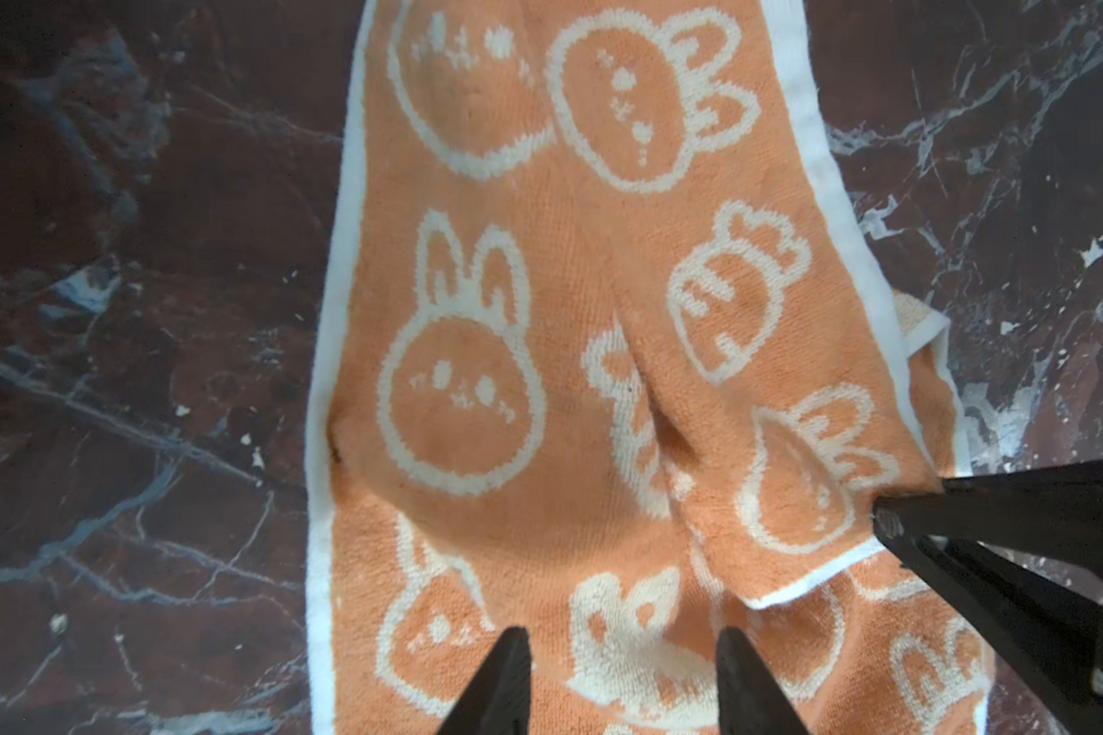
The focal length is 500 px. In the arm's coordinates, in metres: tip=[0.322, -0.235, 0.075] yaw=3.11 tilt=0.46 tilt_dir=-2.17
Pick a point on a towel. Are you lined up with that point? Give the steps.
Towel: at (629, 385)
Spot straight below the gripper: (579, 564)
Gap right in the image ≈ 0.015 m
Gap up in the image ≈ 0.043 m
Image right, in the arm's axes = (cos(yaw), sin(yaw)) = (cos(3.11), sin(3.11)) = (-1.000, 0.032)
Image up, in the arm's axes = (-sin(yaw), cos(yaw)) = (-0.032, -1.000)
Move = gap right × image right + gap up × image up = 0.015 × (-1.000, 0.032) + 0.043 × (-0.032, -1.000) = (-0.016, -0.043) m
Goal = tip + move = (0.322, -0.235) + (-0.016, -0.043) = (0.306, -0.278) m
Length of the move = √((-0.016)² + (-0.043)²) = 0.046 m
Lined up (within 0.02 m)? 0.046 ≥ 0.02, so no
